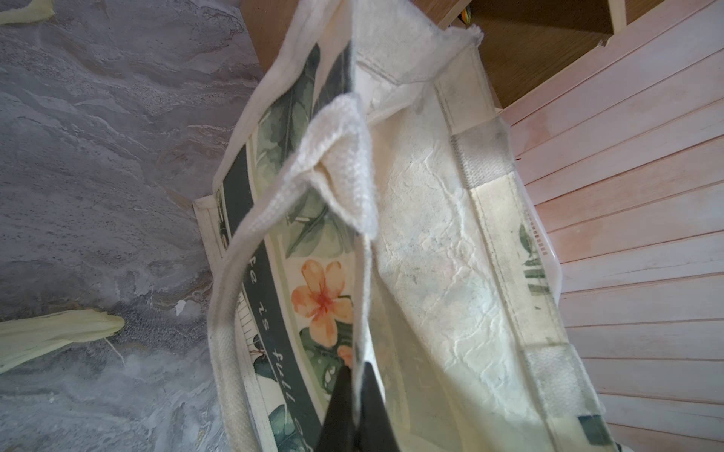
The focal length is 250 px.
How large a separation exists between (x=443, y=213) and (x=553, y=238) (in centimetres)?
53.3

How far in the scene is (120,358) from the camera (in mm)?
204

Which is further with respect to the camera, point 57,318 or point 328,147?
point 57,318

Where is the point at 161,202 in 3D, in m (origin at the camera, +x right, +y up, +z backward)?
(-0.190, 0.029, -0.250)

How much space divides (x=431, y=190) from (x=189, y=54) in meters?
0.331

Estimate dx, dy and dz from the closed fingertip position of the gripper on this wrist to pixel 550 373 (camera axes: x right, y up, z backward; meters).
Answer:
(0.137, -0.039, -0.081)

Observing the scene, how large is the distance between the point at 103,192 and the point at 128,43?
168 mm

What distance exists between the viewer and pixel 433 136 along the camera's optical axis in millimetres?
209

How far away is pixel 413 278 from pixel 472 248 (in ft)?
0.197

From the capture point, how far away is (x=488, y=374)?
0.648 feet

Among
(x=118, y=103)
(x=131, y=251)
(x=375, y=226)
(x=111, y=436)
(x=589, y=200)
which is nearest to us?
(x=375, y=226)

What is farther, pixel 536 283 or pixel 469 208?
pixel 469 208

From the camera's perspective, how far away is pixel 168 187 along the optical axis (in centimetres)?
25.7

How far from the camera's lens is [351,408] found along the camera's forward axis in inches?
2.85

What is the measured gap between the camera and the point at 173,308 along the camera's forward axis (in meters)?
0.232

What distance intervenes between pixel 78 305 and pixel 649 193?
2.723 ft

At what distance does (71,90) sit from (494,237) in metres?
0.404

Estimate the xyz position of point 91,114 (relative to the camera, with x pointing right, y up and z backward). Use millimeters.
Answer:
(-246, 105, -238)

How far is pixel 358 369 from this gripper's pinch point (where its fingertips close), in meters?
0.013

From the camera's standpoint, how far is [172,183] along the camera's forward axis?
260mm

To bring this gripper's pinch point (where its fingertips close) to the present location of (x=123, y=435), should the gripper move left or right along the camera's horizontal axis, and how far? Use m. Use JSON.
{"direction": "left", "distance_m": 0.175}

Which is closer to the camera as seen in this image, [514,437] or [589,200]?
[514,437]

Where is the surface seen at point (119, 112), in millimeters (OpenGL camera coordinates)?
(-233, 113, -251)

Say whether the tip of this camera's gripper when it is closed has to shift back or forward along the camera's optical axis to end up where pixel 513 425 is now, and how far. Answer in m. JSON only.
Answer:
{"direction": "forward", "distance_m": 0.089}

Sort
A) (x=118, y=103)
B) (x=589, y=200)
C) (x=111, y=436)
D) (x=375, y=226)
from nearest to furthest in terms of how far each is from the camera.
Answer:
(x=375, y=226) < (x=111, y=436) < (x=118, y=103) < (x=589, y=200)

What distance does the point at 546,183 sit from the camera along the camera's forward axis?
585mm

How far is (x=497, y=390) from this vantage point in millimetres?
191
